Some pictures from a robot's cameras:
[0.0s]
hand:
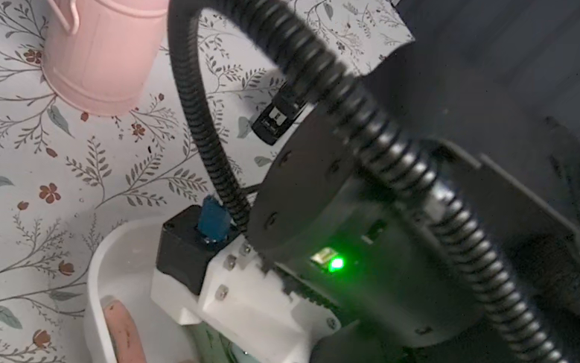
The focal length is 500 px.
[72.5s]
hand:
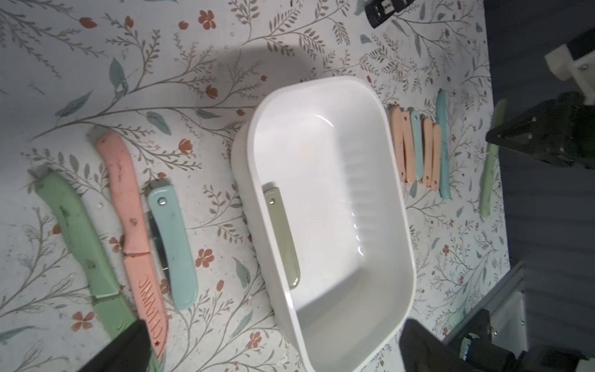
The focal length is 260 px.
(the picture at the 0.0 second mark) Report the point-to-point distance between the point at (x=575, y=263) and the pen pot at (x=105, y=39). 33.3 cm
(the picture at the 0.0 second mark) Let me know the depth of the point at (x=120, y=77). 40.3 cm
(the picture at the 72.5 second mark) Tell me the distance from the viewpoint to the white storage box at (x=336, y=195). 31.0 cm
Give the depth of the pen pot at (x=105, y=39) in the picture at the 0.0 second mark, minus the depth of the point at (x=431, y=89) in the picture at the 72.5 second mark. -7.1 cm
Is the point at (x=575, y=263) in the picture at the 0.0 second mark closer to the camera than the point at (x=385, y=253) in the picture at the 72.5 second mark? yes
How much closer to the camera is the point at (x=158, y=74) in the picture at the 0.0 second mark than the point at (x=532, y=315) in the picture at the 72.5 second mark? 18.5 cm
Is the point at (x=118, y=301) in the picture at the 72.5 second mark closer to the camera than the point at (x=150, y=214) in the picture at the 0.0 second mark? yes
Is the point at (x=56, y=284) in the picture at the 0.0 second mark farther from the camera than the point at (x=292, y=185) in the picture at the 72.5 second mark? yes
